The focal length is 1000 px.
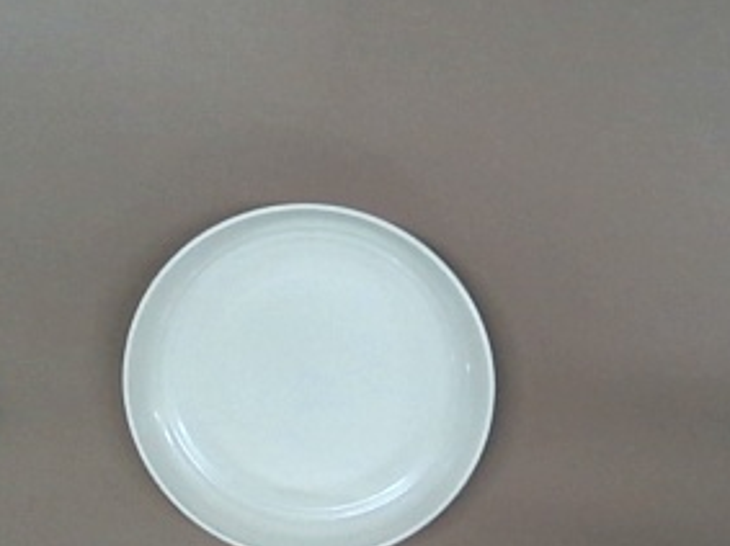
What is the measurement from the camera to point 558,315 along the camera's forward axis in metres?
0.541

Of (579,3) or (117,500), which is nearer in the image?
(579,3)

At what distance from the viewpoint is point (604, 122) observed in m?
0.526

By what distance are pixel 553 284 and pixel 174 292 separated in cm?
20.3

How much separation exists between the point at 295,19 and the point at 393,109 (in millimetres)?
68

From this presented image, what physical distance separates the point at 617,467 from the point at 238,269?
0.780ft

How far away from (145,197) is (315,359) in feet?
0.416

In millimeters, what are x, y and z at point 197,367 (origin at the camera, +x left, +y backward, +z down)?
(92, -553, 53)

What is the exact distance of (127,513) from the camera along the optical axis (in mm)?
575

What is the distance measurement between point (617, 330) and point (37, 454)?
1.104ft

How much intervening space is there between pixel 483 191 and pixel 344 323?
0.337ft

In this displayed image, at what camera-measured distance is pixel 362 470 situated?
55.7cm

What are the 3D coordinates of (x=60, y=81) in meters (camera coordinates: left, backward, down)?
(0.160, -0.540, -0.100)

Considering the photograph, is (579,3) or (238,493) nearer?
(579,3)

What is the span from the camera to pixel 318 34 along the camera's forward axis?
52.9 centimetres

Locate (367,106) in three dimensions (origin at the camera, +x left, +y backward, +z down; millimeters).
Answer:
(-2, -532, -86)

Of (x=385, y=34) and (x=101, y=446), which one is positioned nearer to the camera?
(x=385, y=34)

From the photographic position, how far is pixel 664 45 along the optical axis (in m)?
0.519

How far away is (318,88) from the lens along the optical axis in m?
0.532

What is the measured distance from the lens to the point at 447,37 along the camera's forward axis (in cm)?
52.5

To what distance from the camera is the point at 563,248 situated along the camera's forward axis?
536 mm
